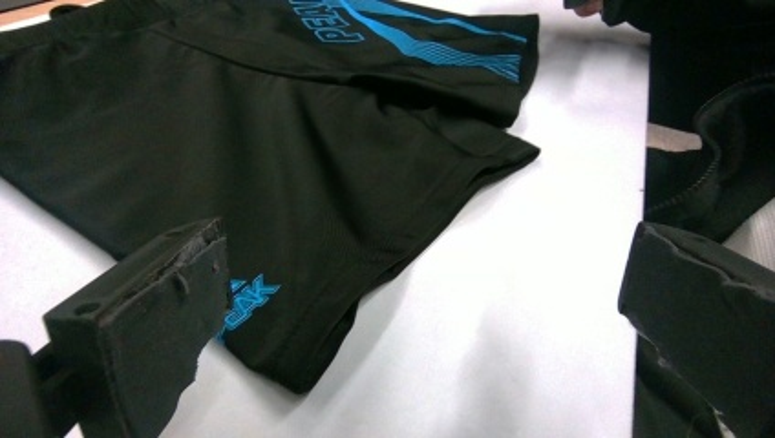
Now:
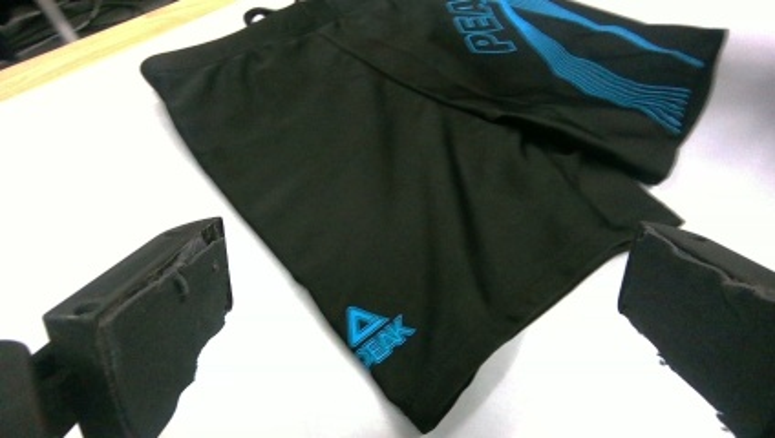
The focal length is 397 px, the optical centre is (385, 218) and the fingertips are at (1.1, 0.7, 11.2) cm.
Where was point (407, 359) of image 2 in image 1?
[271, 317]
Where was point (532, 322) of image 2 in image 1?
[417, 257]
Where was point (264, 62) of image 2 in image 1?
[78, 53]
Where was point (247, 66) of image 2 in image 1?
[54, 56]
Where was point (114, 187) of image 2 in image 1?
out of view
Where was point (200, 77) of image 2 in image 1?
out of view
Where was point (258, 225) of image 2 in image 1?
[65, 209]
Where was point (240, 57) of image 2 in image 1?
[43, 47]
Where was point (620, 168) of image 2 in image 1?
[475, 117]
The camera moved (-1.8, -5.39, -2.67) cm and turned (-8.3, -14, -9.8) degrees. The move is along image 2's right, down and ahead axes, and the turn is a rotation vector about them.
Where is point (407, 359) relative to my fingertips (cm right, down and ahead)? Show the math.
In image 1: (271, 317)
Lens distortion: small
Without the rotation = (271, 317) rotated by (8.3, 14, 9.8) degrees = (363, 243)
Parallax in y = 243 - 359 = -116 px
Pixels from centre = 243 - 218 = 25 px
Depth = (focal length × move down - pixels from centre × move ahead) / parallax = (397 × (-5.39) - 25 × (-2.67)) / (-116) = (-2139.83 - (-66.75)) / (-116) = -2073.08 / (-116) = 17.9 cm
Right of the camera = (x - centre x) × depth / focal length = (407 - 385) × 17.9 / 397 = 1.0 cm
Down from the camera = (y - centre y) × depth / focal length = (359 - 218) × 17.9 / 397 = 6.4 cm
From the fingertips = (right, down, depth) - fingertips = (1.0, 6.4, 17.9) - (1.1, 0.7, 11.2) = (-0.1, 5.7, 6.7) cm
Between the fingers? no
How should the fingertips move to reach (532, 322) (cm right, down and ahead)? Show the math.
In image 1: (417, 257)
Lens distortion: small
Without the rotation = (417, 257) rotated by (8.3, 14, 9.8) degrees = (515, 214)
Parallax in y = 214 - 322 = -108 px
Pixels from centre = 214 - 218 = -4 px
Depth = (focal length × move down - pixels from centre × move ahead) / parallax = (397 × (-5.39) - (-4) × (-2.67)) / (-108) = (-2139.83 - 10.68) / (-108) = -2150.51 / (-108) = 19.9 cm
Right of the camera = (x - centre x) × depth / focal length = (532 - 385) × 19.9 / 397 = 7.4 cm
Down from the camera = (y - centre y) × depth / focal length = (322 - 218) × 19.9 / 397 = 5.2 cm
From the fingertips = (right, down, depth) - fingertips = (7.4, 5.2, 19.9) - (1.1, 0.7, 11.2) = (6.3, 4.5, 8.7) cm
Between the fingers? no
